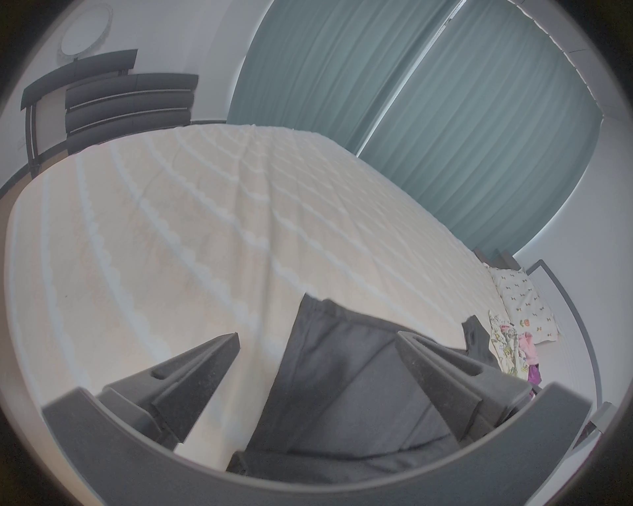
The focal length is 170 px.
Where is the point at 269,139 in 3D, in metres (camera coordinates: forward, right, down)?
(0.503, -0.159, -0.385)

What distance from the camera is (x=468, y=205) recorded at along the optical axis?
1.135m

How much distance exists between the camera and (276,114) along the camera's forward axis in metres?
1.363

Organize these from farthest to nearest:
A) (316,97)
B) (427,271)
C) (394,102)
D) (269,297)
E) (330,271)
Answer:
(316,97) > (394,102) > (427,271) > (330,271) > (269,297)

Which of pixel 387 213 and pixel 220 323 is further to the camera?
pixel 387 213

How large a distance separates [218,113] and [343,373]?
2.390 meters

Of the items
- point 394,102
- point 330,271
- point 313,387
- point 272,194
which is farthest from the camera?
point 394,102

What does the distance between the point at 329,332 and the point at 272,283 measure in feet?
0.269

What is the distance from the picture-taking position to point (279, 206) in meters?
0.285

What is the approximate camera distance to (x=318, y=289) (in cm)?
21.2

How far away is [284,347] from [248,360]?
0.037 m

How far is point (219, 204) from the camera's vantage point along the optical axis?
0.227 m

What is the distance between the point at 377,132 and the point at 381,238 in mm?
1258

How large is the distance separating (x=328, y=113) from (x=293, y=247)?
1.533 meters

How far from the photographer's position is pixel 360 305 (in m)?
0.226

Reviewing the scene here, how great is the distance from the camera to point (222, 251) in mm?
182

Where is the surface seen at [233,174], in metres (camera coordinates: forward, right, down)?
(0.290, -0.158, -0.151)

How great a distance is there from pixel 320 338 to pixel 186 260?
0.532 ft

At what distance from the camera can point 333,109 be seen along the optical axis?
1.172 m

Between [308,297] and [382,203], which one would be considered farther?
[382,203]

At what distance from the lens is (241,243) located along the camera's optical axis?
20.1cm

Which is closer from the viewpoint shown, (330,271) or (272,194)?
(330,271)

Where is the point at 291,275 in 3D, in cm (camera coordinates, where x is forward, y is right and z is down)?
(20.7, -3.0, 2.7)
